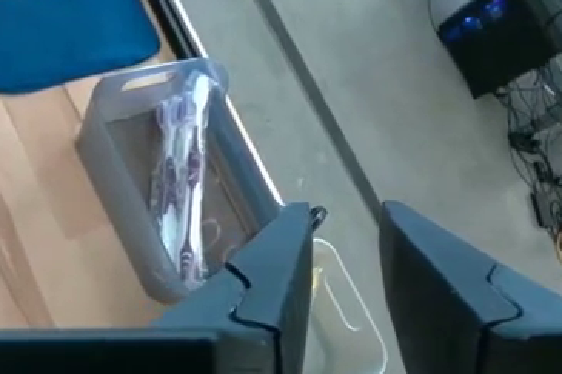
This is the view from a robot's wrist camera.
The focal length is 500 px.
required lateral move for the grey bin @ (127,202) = left
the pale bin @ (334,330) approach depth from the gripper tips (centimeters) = 29.9
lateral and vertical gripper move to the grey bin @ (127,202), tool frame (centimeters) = 16.2 to the left; 13.9 down
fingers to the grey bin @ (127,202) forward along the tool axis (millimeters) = 278
